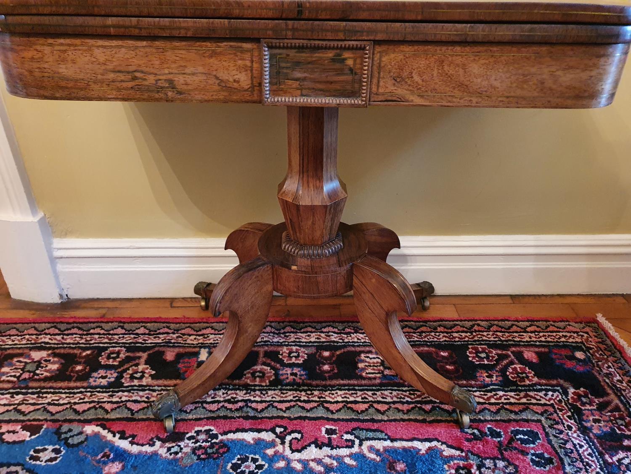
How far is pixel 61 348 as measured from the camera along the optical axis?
1099 mm

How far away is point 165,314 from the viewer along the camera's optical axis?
124cm

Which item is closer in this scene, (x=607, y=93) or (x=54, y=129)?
(x=607, y=93)

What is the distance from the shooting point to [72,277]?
1275 millimetres

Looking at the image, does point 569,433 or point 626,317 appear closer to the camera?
point 569,433

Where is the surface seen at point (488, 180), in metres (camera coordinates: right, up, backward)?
(0.47, 0.16, -1.21)

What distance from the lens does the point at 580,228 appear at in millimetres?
1282

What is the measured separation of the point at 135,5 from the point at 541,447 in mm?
1001

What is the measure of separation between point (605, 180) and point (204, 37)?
1.14m

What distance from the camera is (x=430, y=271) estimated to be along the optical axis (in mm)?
1305

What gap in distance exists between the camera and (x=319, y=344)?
1.11m

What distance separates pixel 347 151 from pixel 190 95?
24.1 inches

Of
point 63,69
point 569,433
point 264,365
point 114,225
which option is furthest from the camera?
point 114,225

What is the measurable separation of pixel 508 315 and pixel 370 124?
652mm

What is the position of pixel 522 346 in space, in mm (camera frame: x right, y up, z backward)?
(519, -273, -1108)

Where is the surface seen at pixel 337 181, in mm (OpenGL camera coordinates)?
(43, 110, -880)

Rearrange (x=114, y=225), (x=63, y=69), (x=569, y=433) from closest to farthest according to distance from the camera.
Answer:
(x=63, y=69)
(x=569, y=433)
(x=114, y=225)

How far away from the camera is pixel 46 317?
3.98 ft

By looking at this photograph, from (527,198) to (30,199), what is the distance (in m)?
1.35

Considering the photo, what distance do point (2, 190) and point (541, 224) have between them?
1467 mm

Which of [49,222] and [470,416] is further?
[49,222]

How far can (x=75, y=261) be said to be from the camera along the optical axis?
126 centimetres

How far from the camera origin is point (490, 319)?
1209 mm
